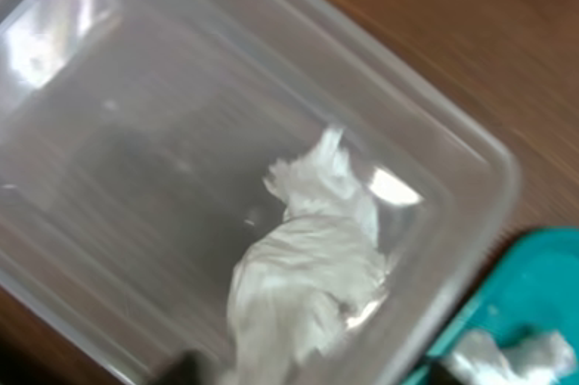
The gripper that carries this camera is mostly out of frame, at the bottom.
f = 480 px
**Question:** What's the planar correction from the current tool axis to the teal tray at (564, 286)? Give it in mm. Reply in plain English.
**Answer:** Shift 169 mm right and 119 mm down.

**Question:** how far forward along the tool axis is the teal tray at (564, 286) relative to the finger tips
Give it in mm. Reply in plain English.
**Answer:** Approx. 195 mm.

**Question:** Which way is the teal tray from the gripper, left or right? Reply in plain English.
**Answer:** Right, no doubt.

